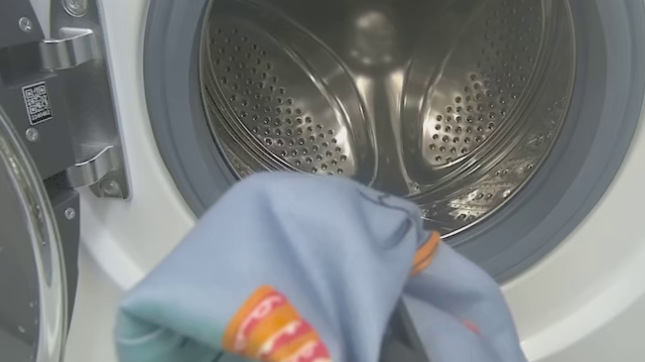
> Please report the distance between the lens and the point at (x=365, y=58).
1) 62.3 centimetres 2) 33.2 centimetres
1) 62.3 centimetres
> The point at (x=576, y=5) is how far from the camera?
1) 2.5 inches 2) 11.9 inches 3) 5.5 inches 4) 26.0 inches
2) 11.9 inches
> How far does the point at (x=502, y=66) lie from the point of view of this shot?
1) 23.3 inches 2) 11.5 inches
1) 23.3 inches
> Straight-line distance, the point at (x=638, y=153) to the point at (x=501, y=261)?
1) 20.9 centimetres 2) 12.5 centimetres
2) 12.5 centimetres
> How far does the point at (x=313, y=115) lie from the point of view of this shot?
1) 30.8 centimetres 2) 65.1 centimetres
2) 65.1 centimetres
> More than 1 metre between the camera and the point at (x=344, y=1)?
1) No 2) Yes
1) No
